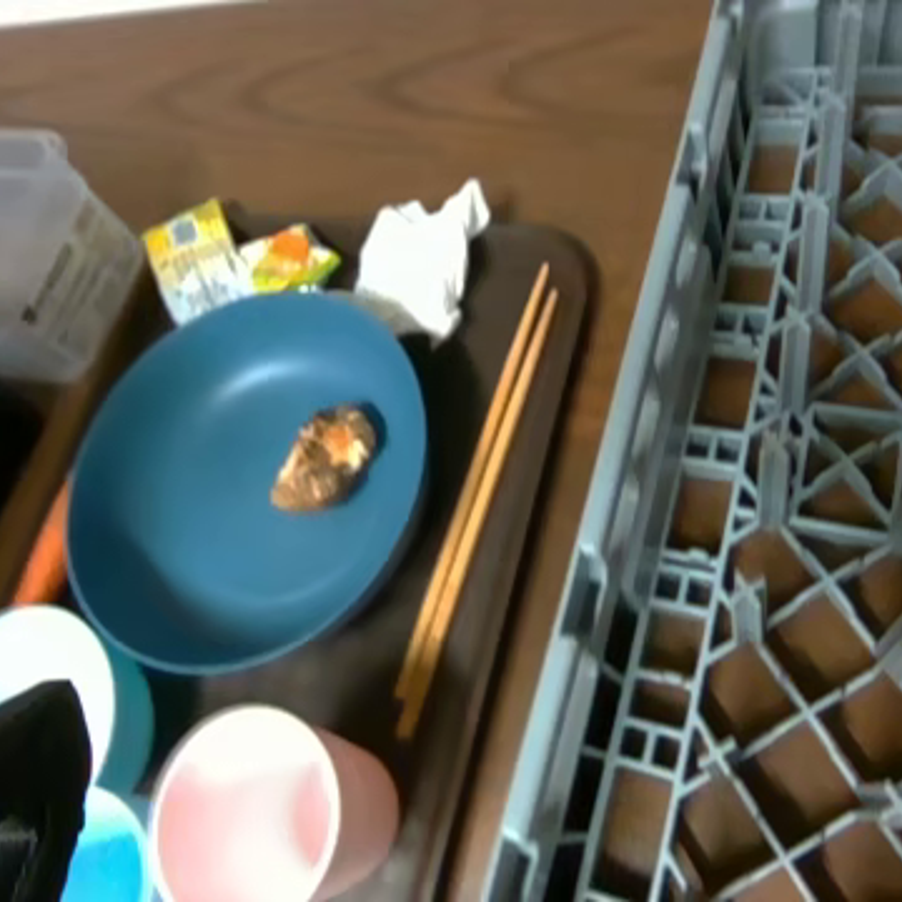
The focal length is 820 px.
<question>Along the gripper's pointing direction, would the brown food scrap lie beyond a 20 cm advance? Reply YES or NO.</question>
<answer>YES</answer>
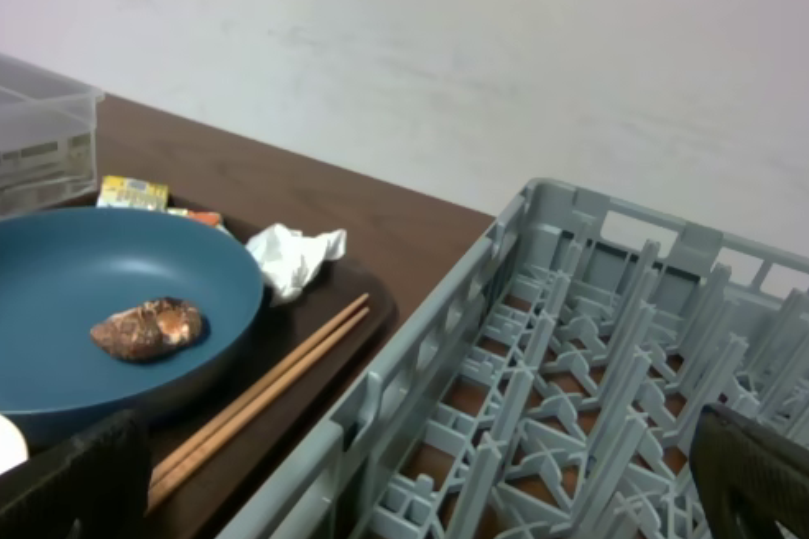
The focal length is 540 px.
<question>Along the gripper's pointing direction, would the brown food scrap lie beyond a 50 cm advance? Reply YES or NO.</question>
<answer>NO</answer>
